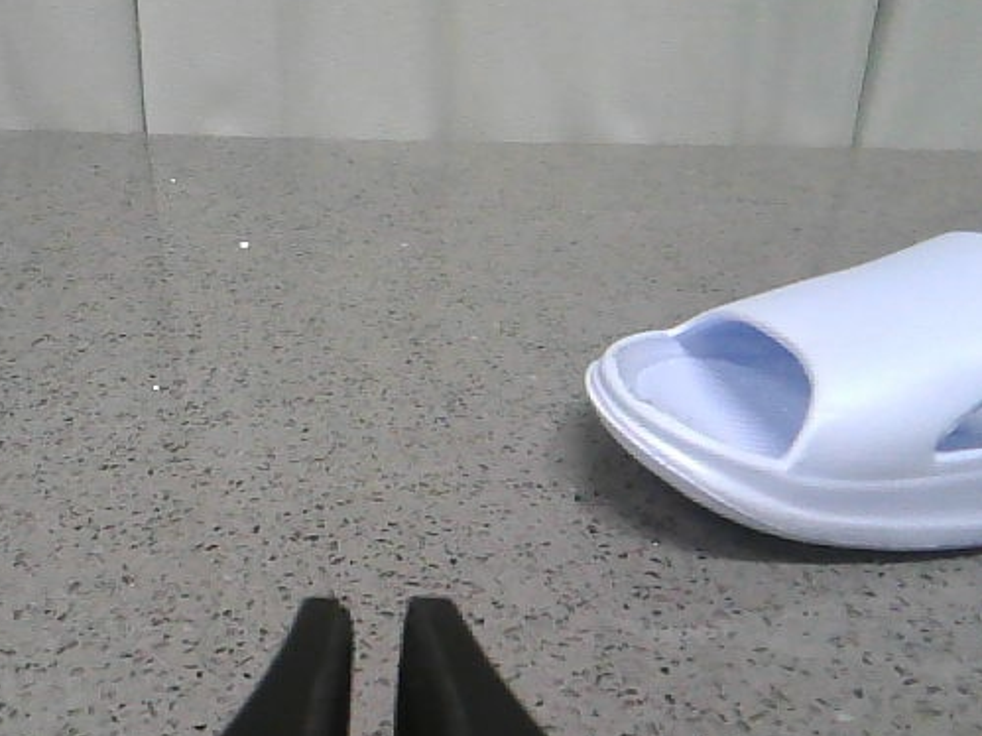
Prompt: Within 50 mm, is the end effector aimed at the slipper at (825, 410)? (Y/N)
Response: N.

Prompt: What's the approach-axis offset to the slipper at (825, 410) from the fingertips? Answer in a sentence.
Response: Depth-wise, along the approach, the slipper at (825, 410) lies in front of the fingers by 11.9 cm.

